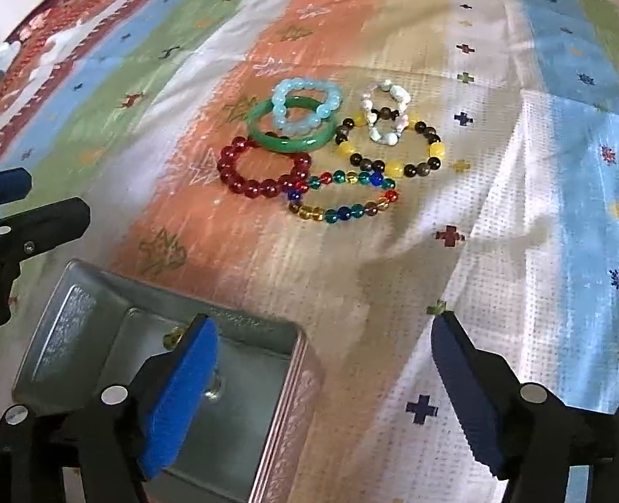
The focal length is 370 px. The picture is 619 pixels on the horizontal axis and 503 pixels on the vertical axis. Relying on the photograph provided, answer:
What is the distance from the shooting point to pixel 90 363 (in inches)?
7.84

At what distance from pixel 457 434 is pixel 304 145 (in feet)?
0.734

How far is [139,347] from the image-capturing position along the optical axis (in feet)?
0.713

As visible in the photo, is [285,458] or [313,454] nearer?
[285,458]

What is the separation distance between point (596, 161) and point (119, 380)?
15.66 inches

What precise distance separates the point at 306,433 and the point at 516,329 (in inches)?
5.24

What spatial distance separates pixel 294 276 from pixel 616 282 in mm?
228

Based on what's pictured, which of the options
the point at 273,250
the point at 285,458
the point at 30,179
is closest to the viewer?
the point at 285,458

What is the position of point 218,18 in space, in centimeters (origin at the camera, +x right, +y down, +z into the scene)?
(-12.5, -30.5, 41.4)

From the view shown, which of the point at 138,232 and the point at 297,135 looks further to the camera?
the point at 297,135

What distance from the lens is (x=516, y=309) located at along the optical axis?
0.199 metres

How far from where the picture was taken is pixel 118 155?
30.6cm

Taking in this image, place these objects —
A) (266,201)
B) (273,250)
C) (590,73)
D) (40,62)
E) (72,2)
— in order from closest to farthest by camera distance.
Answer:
(273,250) < (266,201) < (590,73) < (40,62) < (72,2)

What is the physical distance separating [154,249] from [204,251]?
4.1cm

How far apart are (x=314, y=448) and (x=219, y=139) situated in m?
0.248

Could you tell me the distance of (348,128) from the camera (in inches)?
11.29

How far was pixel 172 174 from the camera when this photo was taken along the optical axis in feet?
0.944

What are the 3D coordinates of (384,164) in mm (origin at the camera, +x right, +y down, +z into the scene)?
(54, -63, 262)

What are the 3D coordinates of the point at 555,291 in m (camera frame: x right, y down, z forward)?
(0.157, 0.028, 0.202)

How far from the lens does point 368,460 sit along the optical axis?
0.169 meters

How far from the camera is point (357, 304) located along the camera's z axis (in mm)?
219

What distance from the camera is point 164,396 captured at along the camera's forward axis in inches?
3.11

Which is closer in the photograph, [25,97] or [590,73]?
[590,73]
